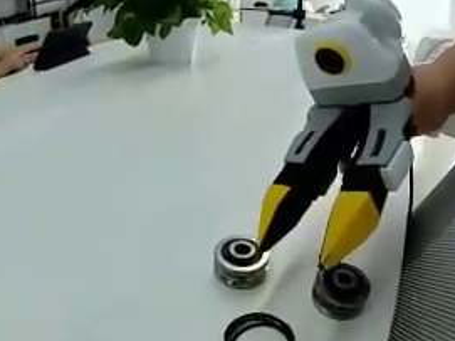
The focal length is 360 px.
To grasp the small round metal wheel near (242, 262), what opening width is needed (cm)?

4.0 centimeters

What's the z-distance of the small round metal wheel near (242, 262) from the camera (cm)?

26.0 centimeters

